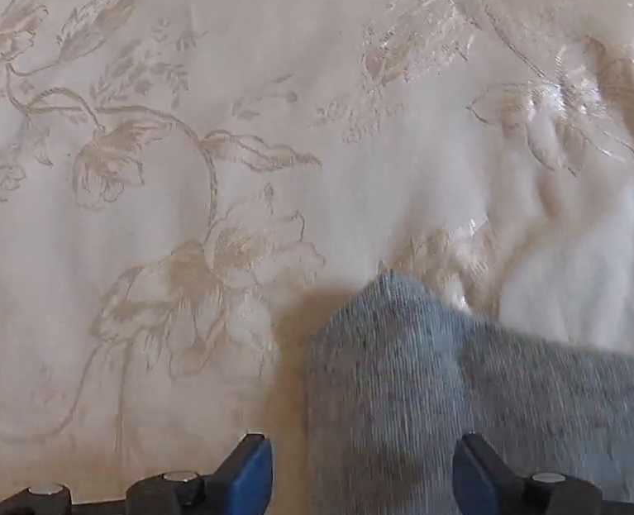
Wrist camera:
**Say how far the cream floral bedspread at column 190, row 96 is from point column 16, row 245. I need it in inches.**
4.1 in

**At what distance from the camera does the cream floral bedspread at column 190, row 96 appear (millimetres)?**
276 mm

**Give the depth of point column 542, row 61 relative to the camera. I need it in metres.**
0.244 m

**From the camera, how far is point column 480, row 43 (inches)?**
10.0 in

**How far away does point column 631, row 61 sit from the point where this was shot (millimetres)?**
233 mm

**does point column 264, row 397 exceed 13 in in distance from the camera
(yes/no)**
No

